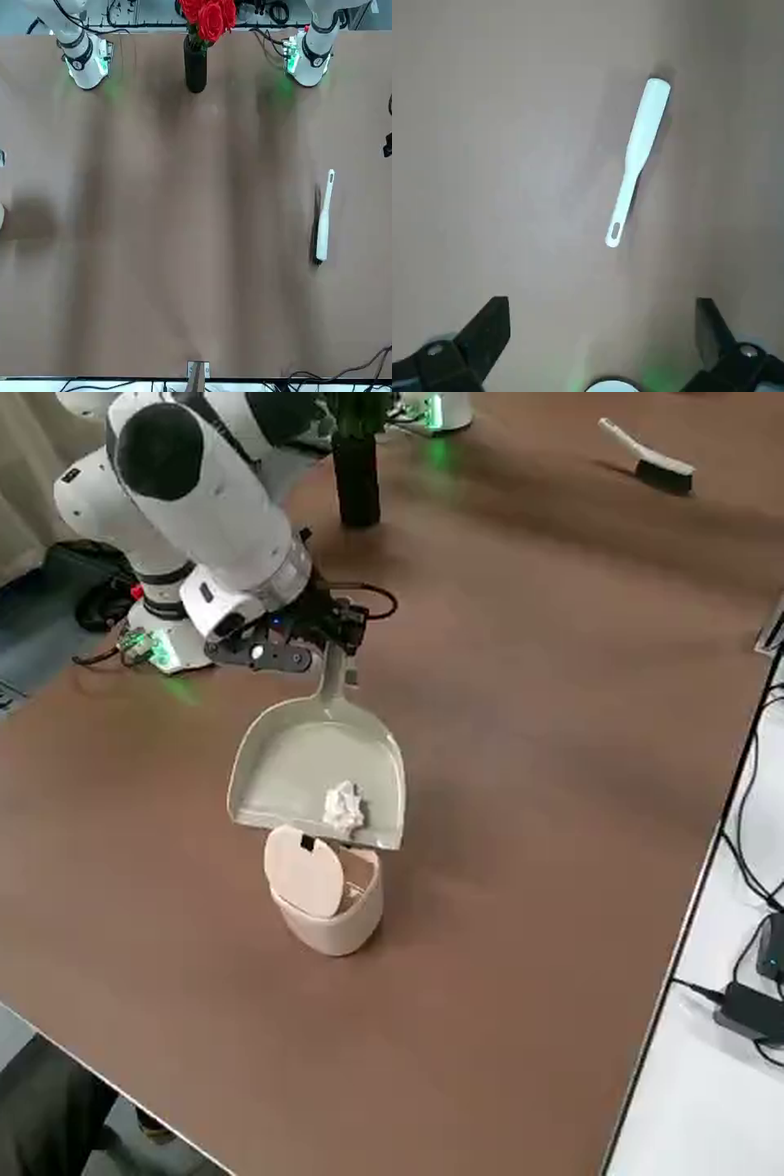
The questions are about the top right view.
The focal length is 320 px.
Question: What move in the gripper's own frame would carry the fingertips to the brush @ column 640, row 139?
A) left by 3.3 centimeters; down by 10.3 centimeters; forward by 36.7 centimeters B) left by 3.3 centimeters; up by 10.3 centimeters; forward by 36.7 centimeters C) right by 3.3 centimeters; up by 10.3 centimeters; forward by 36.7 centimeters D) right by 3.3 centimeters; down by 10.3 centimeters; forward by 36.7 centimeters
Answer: C) right by 3.3 centimeters; up by 10.3 centimeters; forward by 36.7 centimeters

